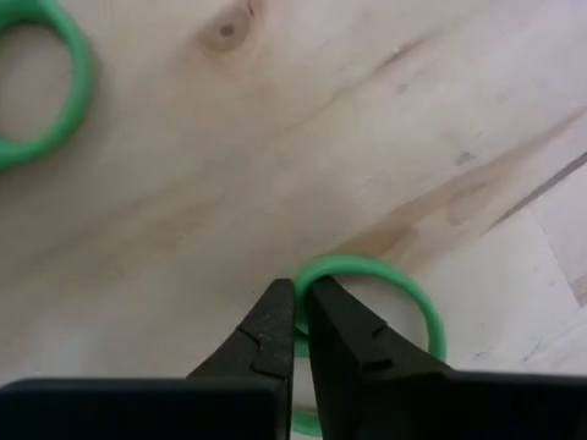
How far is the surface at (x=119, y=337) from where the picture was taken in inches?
4.2 inches
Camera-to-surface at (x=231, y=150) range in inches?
3.9 inches
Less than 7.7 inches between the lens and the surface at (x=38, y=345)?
Yes
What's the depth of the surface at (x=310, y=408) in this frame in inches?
5.0 inches
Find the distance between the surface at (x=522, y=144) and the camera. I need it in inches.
4.5 inches
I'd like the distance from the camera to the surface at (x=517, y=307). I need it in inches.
5.2 inches
